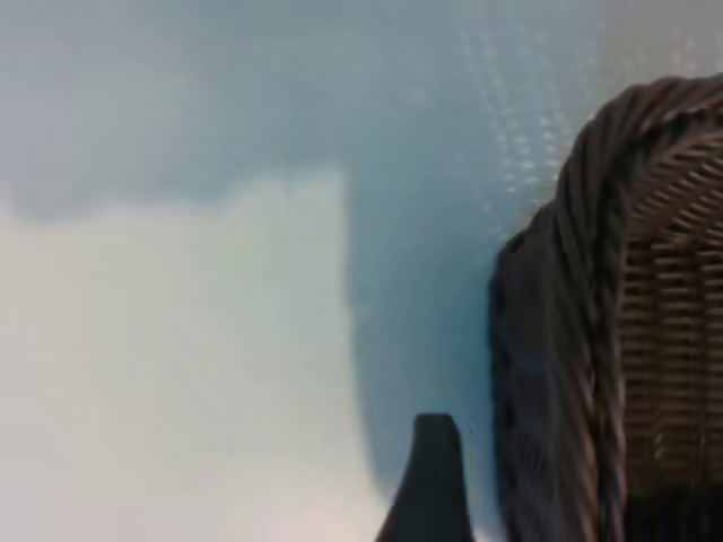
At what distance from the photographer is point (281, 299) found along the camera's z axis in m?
0.202

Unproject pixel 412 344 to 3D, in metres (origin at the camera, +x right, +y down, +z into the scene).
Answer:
(0.016, 0.033, 0.218)

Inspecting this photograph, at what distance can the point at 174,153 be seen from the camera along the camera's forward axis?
0.191 meters

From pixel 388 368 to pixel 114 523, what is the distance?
104mm

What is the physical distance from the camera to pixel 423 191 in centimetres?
21.4

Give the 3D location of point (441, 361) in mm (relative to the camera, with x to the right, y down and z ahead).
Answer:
(27, 40, 221)

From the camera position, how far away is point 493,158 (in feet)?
0.726

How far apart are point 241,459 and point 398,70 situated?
0.482 feet

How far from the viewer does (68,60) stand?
181 millimetres

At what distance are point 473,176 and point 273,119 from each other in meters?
0.076

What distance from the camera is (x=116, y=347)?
0.624 feet

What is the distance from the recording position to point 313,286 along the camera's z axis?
204mm

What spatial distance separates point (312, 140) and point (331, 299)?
0.056 meters

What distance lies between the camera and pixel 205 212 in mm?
194

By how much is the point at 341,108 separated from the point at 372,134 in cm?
1.4

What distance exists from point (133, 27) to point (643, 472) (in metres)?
0.247

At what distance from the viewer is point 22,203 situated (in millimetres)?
180

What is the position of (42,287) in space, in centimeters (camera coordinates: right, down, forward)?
(-10.2, 1.0, 18.4)
